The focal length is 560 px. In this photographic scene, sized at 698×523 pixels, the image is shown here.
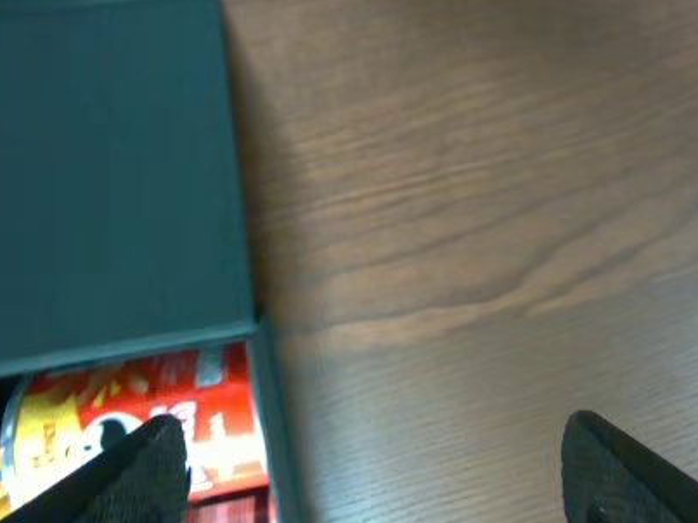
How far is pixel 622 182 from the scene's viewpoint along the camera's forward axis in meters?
0.31

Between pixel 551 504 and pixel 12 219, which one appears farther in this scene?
pixel 551 504

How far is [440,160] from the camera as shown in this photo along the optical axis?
300 millimetres

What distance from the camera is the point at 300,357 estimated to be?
30.0cm

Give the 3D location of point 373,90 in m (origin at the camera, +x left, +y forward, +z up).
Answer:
(-0.013, 0.295, 0.090)

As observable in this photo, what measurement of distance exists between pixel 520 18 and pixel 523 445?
0.24 meters

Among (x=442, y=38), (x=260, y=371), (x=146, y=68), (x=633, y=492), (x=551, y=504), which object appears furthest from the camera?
(x=551, y=504)

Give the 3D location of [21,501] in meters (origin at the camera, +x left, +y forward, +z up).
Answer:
(0.129, 0.226, -0.095)

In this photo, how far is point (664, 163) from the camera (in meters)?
0.31

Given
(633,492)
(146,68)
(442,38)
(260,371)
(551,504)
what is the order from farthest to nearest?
(551,504), (442,38), (146,68), (260,371), (633,492)

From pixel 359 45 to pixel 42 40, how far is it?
0.507ft

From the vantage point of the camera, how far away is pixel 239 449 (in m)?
0.23

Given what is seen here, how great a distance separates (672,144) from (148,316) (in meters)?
0.29

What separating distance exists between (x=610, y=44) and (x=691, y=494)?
0.30m

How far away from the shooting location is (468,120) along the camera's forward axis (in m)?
0.30

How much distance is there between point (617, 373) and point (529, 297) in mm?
70

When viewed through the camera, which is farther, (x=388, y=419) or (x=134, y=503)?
(x=388, y=419)

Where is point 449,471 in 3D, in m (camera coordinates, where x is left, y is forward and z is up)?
(-0.056, 0.311, -0.116)

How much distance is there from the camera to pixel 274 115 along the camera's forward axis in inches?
11.47

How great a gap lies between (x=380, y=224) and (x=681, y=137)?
18.1 centimetres

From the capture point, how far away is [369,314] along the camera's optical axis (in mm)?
302

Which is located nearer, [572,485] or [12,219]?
[572,485]

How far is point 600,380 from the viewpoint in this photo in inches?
12.44
